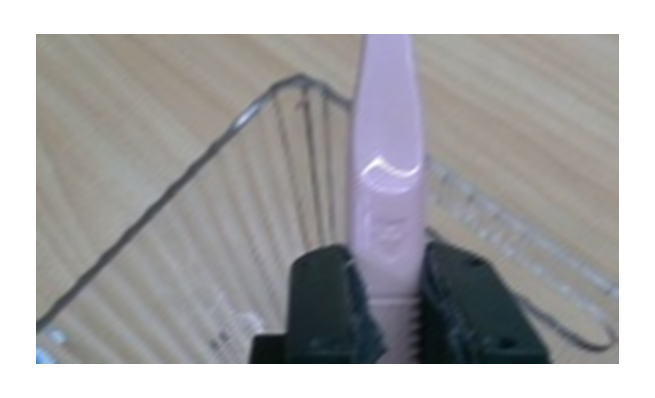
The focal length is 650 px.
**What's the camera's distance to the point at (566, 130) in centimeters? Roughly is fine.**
27 cm

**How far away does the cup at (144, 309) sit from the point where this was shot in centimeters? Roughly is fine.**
14 cm

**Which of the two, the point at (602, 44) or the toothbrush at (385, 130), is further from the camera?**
the point at (602, 44)

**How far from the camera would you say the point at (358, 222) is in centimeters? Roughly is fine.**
10 cm

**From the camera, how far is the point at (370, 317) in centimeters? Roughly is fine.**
9 cm

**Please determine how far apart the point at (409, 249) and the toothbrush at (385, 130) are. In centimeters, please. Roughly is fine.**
2 cm

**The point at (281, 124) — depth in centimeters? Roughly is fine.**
14 cm

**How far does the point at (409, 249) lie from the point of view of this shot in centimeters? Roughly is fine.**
10 cm

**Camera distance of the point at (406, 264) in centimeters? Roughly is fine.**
10 cm

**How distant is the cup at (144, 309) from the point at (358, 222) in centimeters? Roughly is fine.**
7 cm

